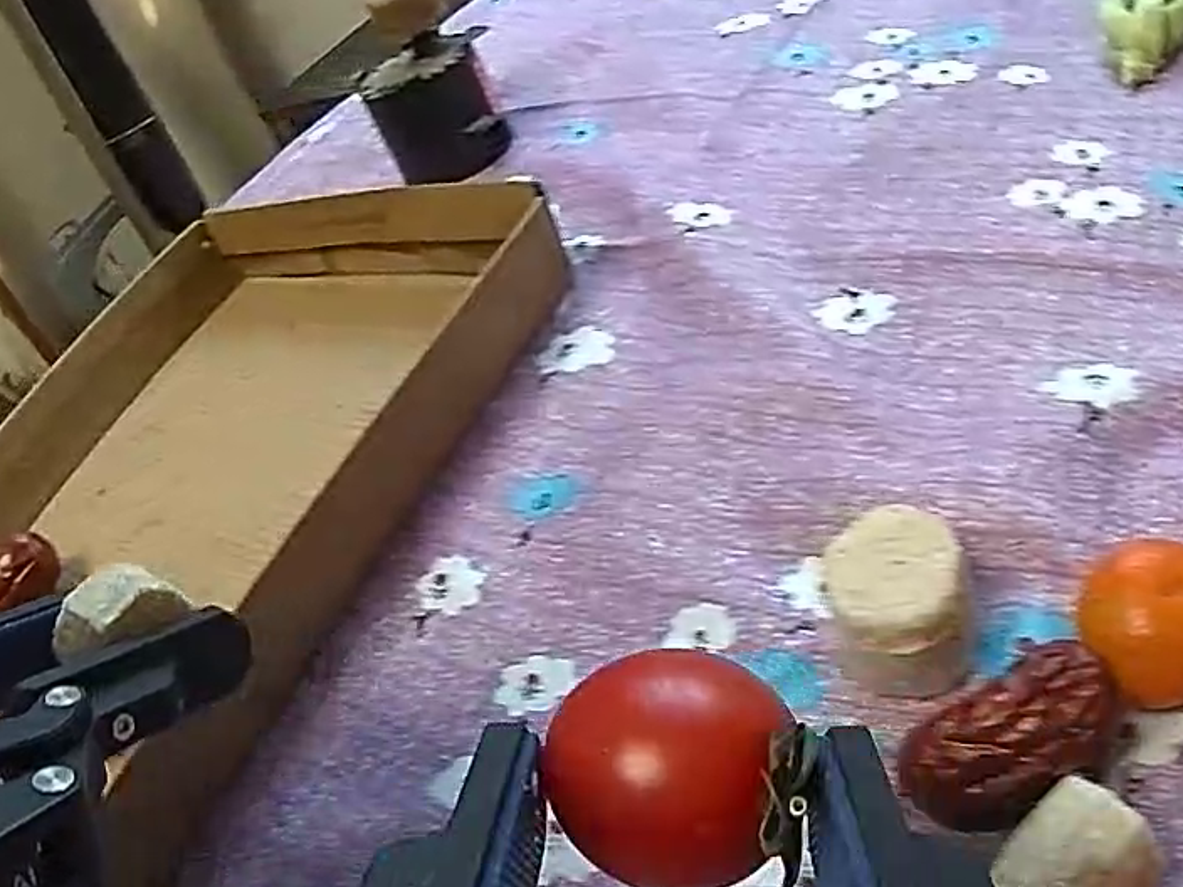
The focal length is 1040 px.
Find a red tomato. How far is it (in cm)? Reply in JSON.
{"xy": [656, 753], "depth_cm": 10.7}
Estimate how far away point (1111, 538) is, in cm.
21.9
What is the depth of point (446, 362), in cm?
30.2
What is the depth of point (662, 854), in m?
0.107
